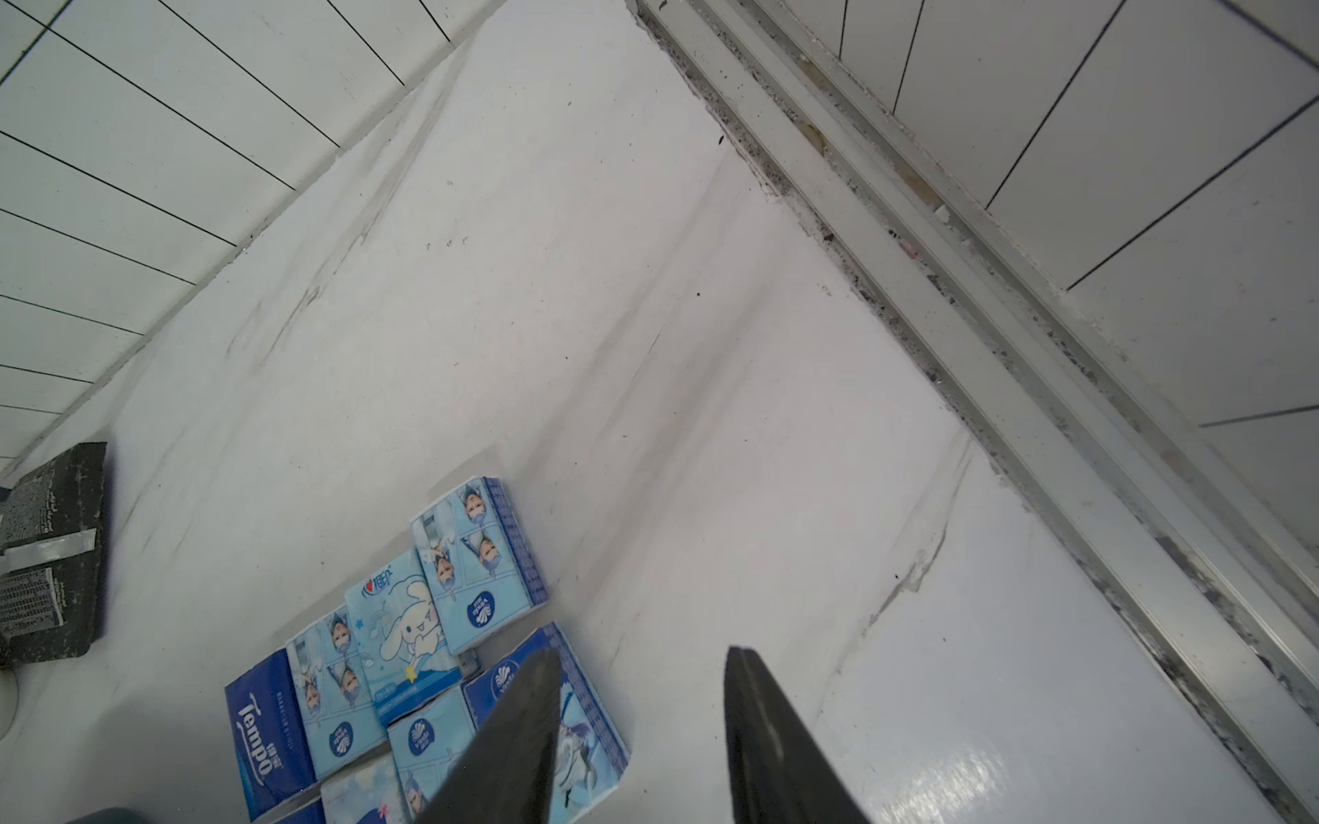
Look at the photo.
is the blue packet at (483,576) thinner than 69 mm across yes
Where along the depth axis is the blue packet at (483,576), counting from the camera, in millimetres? 243
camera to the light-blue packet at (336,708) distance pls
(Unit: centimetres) 25.5
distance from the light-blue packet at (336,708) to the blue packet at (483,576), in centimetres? 11.3
